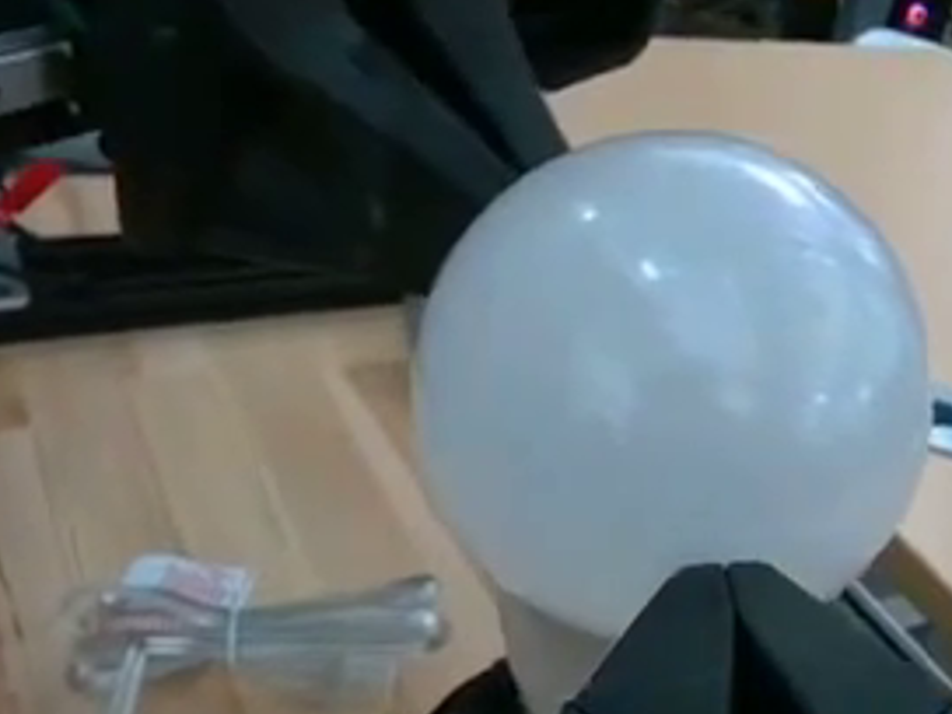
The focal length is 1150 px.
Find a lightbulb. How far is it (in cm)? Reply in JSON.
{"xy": [673, 404], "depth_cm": 13.0}
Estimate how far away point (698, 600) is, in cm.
9.7
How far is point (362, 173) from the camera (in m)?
0.164
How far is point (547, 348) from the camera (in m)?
0.133
